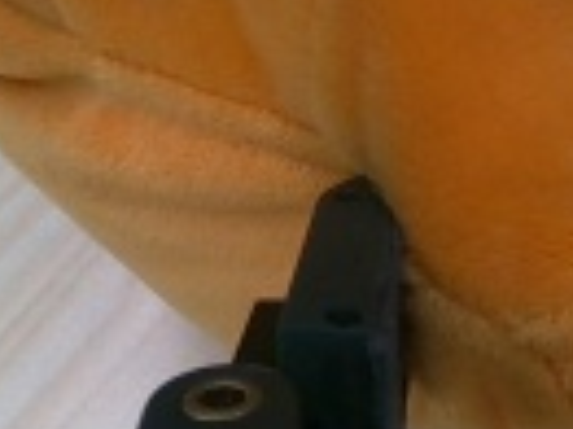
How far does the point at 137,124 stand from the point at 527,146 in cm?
4.7

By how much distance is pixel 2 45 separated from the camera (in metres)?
0.11

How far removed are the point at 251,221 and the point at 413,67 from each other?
0.119 ft

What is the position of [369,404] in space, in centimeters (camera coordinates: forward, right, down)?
(7.6, 0.7, 1.5)

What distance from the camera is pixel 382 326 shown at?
0.08 meters

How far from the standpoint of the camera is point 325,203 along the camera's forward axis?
9.5 cm

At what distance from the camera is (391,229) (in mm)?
91

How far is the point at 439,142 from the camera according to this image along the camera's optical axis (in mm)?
84

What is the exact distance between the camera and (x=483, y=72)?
0.08 meters

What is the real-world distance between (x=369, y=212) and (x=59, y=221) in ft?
0.39

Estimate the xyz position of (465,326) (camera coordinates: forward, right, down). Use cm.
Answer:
(9.0, 1.7, 1.1)

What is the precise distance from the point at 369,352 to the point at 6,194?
0.489 feet

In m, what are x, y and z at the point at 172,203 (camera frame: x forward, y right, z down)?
(0.116, -0.013, -0.001)

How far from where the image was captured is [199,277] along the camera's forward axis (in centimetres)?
12.9

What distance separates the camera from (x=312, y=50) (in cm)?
9.1

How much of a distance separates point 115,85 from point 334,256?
0.121 feet

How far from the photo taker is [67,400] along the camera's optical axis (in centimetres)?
17.4
